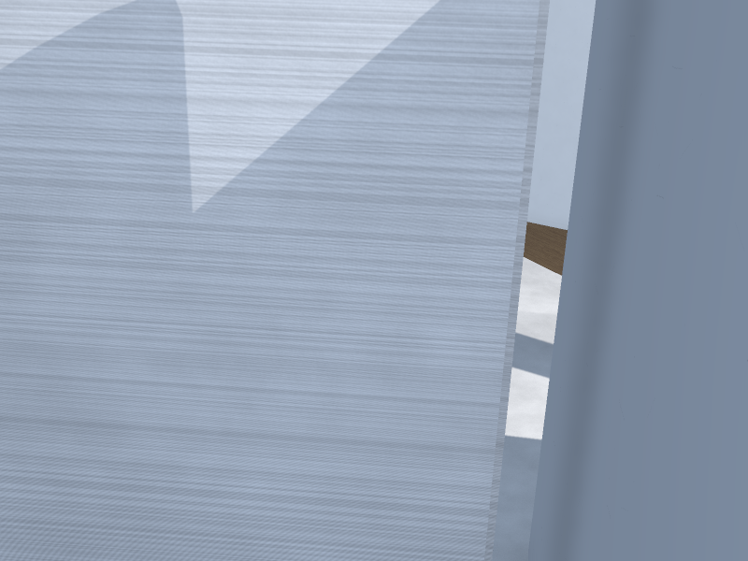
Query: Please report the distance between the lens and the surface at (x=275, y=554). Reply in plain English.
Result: Somewhere near 31.7 cm.
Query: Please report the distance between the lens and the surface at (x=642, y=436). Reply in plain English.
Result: Somewhere near 18.8 cm.
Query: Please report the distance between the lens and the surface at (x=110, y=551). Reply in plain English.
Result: Somewhere near 32.2 cm.
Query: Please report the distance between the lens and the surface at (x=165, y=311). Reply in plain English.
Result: Somewhere near 28.2 cm.
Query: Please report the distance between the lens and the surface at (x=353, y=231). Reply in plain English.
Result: Somewhere near 26.7 cm.
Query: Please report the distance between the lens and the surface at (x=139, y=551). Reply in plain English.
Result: Somewhere near 32.1 cm.
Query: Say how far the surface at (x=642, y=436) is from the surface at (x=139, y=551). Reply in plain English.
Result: Around 21.4 cm.
